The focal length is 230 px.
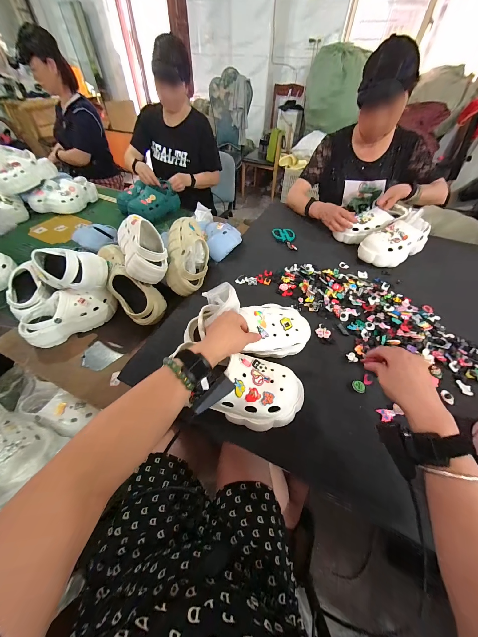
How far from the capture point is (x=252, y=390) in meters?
0.398

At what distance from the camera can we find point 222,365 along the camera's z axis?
396 mm

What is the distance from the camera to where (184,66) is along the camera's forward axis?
0.998m

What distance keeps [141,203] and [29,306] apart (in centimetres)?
65.9

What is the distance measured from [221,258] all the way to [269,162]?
213.9cm

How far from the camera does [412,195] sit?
79.3cm

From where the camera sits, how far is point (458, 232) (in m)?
1.138

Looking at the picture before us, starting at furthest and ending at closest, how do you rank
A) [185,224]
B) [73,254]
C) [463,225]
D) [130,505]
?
[463,225] → [185,224] → [73,254] → [130,505]

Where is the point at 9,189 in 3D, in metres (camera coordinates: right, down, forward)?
(-1.028, -0.577, 1.019)

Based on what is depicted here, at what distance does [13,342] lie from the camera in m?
0.621

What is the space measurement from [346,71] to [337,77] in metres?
0.085

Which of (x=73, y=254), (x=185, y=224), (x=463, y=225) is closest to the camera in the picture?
(x=73, y=254)

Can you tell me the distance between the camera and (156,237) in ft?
2.186

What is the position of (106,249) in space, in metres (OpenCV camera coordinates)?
(-0.383, -0.198, 0.658)

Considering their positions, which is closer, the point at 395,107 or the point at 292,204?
the point at 395,107

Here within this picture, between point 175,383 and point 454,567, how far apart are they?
0.377 metres

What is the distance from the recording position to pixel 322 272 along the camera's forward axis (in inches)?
27.48

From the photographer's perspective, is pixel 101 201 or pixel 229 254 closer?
pixel 229 254

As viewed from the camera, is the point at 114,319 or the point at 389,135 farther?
the point at 389,135

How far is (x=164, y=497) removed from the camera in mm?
489

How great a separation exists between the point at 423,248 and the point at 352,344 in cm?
53.1

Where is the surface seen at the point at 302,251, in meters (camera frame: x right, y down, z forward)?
(0.224, -0.236, 0.803)

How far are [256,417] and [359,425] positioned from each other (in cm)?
78.4
